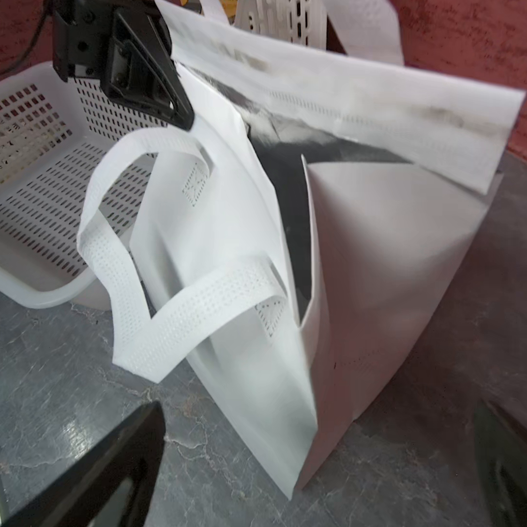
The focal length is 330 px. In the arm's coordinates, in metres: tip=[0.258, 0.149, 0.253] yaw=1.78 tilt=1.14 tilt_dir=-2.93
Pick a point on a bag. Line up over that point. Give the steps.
Bag: at (400, 217)
Where the gripper would land: (314, 486)
Gap right in the picture ≈ 0.036 m
Gap up in the picture ≈ 0.073 m
Picture right, in the arm's axes = (cos(yaw), sin(yaw)) = (cos(1.78), sin(1.78)) = (-0.208, 0.978)
Picture up, in the arm's axes = (-sin(yaw), cos(yaw)) = (-0.978, -0.208)
Move = gap right × picture right + gap up × picture up = 0.036 × (-0.208, 0.978) + 0.073 × (-0.978, -0.208) = (-0.079, 0.020) m
New position = tip + move = (0.258, 0.149) + (-0.079, 0.020) = (0.179, 0.169) m
Length of the move = √((-0.079)² + 0.020²) = 0.081 m
Lined up already (within 0.02 m)? 0.081 ≥ 0.02, so no
